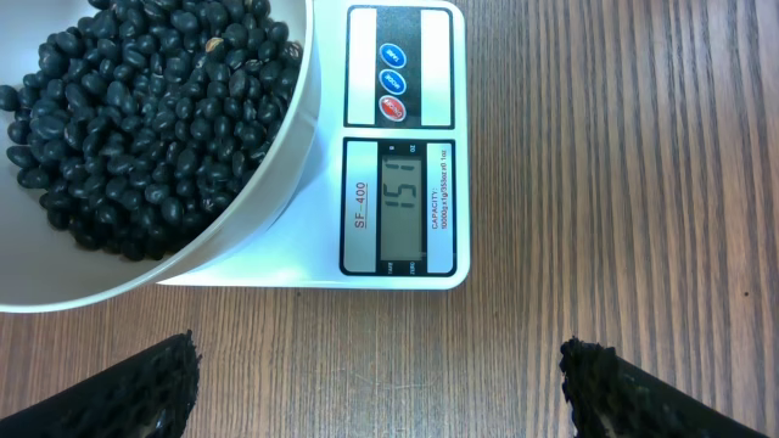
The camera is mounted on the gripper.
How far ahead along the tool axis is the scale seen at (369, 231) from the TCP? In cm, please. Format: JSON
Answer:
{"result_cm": 9.8}
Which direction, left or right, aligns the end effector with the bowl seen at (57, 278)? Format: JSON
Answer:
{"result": "left"}
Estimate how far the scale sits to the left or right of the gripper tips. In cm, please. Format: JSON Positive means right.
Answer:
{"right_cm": -0.9}
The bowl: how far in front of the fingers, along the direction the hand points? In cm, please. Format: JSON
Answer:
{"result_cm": 4.6}
